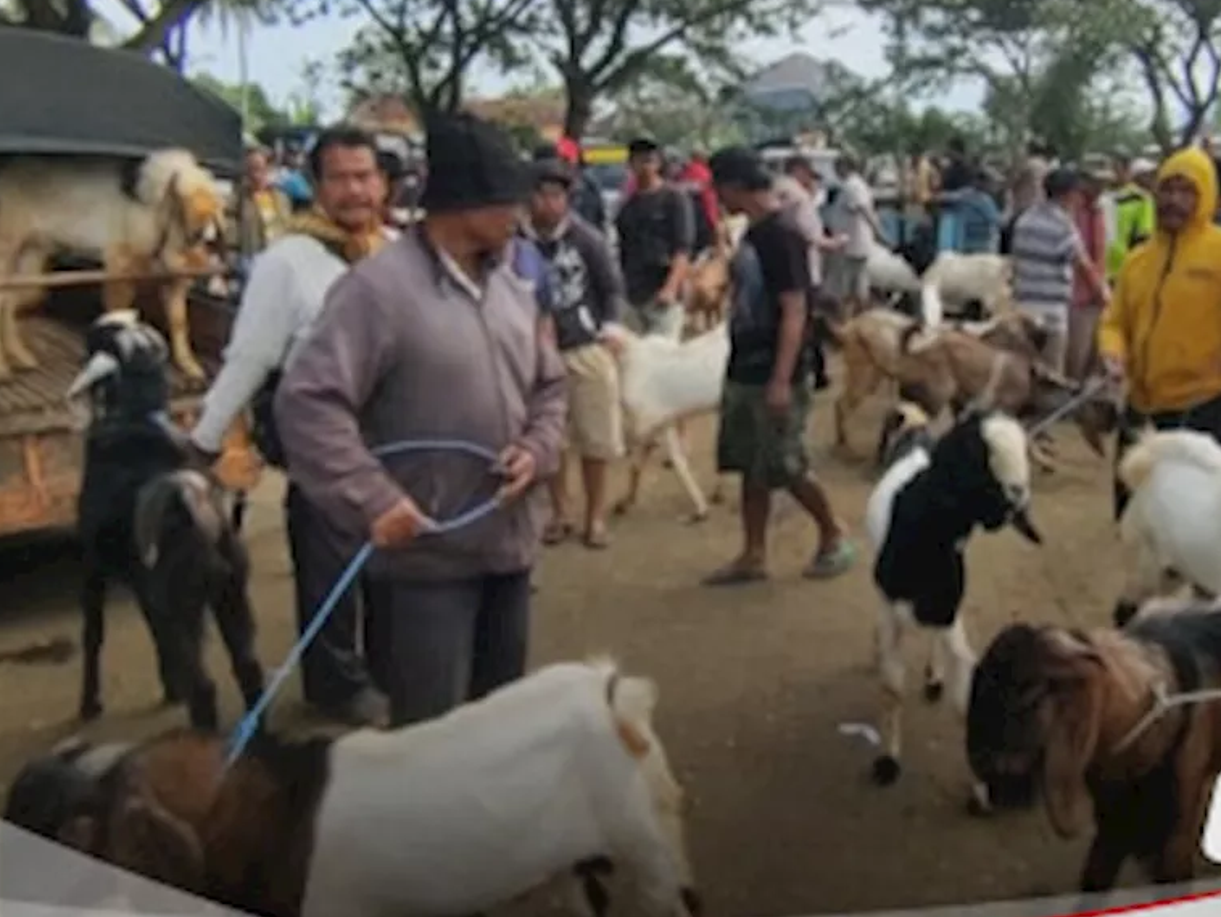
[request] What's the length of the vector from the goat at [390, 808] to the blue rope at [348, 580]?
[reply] 0.46 m
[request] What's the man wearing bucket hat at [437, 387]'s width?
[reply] 0.57 m
